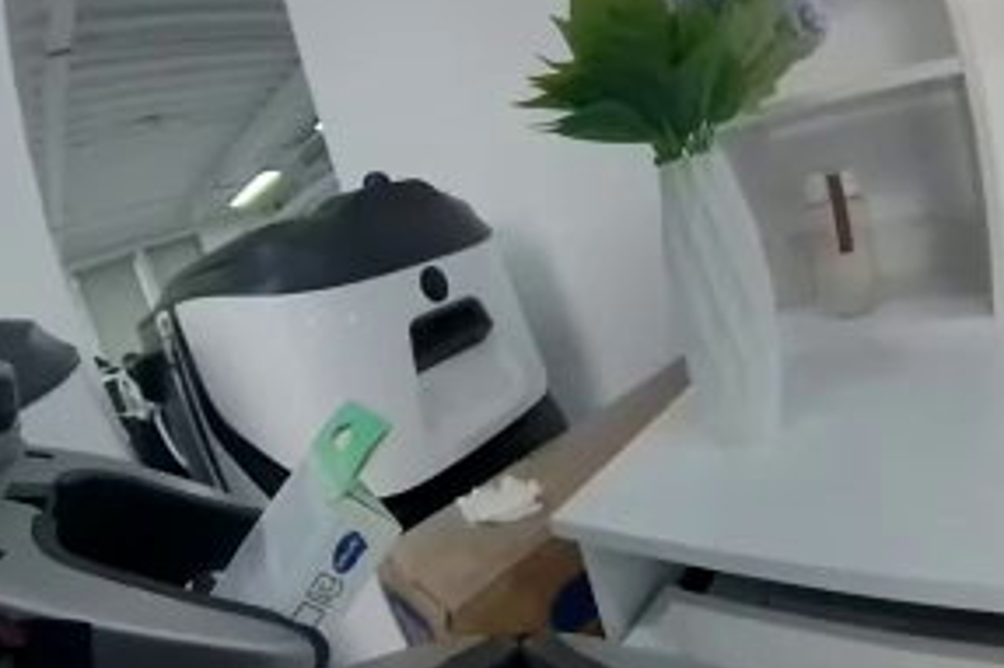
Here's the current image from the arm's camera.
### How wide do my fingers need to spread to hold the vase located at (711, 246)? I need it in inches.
Roughly 2.6 inches.

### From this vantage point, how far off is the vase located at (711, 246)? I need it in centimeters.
33.1 centimeters, roughly.

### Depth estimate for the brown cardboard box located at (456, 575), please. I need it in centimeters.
The depth is 46.8 centimeters.

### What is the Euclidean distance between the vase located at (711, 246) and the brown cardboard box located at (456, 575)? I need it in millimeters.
About 357 millimeters.

